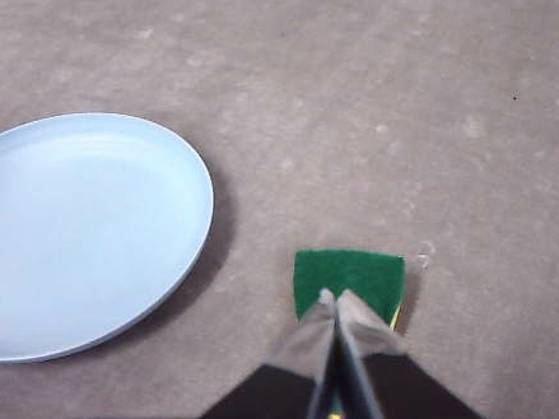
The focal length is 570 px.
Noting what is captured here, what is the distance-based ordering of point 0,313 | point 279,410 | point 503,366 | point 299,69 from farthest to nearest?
point 299,69, point 0,313, point 503,366, point 279,410

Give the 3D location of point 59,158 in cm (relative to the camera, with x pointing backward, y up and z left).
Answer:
(-45.7, 3.9, 16.6)

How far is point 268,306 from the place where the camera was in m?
0.372

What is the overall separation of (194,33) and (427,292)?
350mm

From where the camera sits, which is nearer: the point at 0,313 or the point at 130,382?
the point at 130,382

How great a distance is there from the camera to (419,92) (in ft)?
1.624

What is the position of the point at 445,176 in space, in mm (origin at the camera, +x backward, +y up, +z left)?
(-431, 25, -127)

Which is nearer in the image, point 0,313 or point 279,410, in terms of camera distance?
point 279,410

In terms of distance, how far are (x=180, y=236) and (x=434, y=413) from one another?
33.3 cm

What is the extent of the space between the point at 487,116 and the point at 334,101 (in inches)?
5.14

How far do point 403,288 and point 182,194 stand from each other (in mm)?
170

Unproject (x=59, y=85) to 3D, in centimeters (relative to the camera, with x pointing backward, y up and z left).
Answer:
(-52.7, 10.9, 19.2)

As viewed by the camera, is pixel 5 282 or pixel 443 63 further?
pixel 443 63

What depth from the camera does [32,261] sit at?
40.0 centimetres

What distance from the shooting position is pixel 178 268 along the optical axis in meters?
0.380

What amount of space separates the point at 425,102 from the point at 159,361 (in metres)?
0.300

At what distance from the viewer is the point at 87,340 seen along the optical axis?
0.339 m

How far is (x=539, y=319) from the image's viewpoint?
0.350m

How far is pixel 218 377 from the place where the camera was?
344 millimetres

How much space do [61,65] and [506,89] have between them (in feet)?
1.313

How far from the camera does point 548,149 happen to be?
441mm

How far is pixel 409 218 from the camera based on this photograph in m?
0.408

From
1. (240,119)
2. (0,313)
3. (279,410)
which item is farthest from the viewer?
(240,119)
